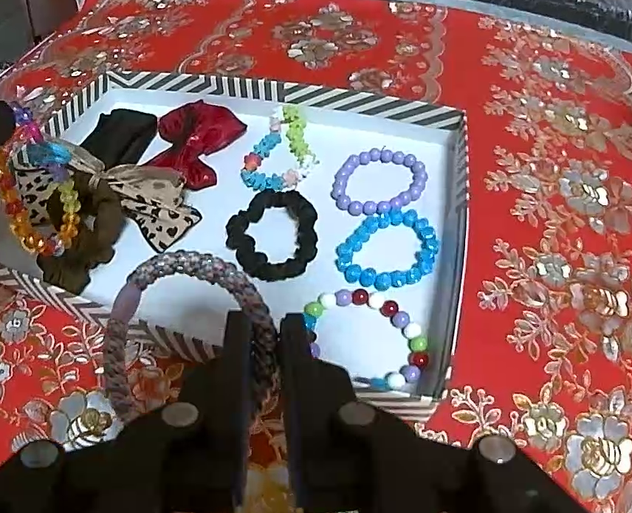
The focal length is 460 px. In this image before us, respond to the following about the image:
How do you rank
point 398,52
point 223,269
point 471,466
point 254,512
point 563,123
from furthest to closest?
point 398,52 > point 563,123 > point 254,512 > point 223,269 > point 471,466

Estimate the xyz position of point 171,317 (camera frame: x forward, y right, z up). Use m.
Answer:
(0.254, -0.083, -0.037)

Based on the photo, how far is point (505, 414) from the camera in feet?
0.71

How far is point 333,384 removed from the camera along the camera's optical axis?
0.09 meters

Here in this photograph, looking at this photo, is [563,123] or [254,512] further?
[563,123]

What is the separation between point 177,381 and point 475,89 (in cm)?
37.2

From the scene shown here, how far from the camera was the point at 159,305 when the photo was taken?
10.20 inches

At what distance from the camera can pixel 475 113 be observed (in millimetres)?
382

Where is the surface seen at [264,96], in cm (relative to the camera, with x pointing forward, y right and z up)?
(35.7, -4.1, 13.3)

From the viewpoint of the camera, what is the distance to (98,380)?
0.749 ft

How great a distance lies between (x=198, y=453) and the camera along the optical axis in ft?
0.25

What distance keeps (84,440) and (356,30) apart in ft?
1.63

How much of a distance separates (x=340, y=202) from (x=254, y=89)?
0.431ft

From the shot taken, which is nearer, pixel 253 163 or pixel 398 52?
pixel 253 163

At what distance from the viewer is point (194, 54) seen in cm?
46.1

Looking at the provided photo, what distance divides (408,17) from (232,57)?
0.24m

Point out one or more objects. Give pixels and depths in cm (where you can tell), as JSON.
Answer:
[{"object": "black scrunchie", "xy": [272, 232], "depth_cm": 29.3}, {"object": "braided purple-grey ring", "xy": [167, 262]}]

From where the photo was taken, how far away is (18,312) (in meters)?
0.25
